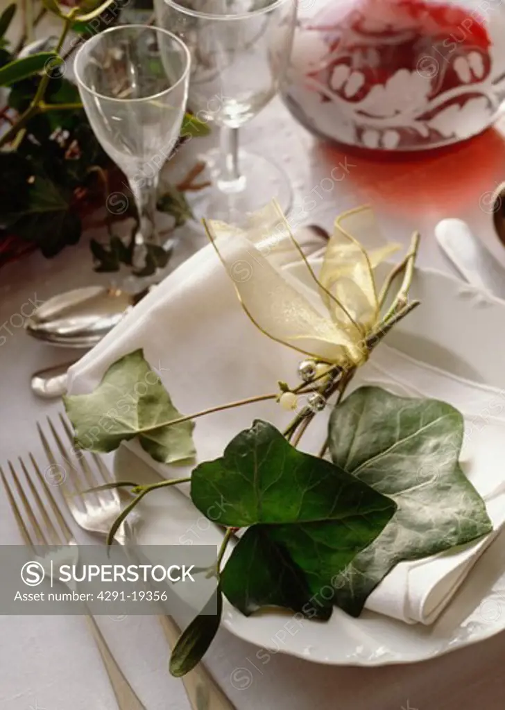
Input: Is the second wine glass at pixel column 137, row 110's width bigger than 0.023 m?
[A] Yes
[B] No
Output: [A] Yes
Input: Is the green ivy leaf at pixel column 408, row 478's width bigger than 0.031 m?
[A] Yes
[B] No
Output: [A] Yes
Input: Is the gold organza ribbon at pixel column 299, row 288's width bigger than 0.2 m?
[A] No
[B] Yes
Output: [A] No
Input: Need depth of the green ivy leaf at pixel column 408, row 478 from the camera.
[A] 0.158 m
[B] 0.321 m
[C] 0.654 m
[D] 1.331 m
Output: [C] 0.654 m
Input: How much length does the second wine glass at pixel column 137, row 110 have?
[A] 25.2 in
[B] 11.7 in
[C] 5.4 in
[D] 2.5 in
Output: [C] 5.4 in
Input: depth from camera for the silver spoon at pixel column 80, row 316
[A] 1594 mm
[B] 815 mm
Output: [B] 815 mm
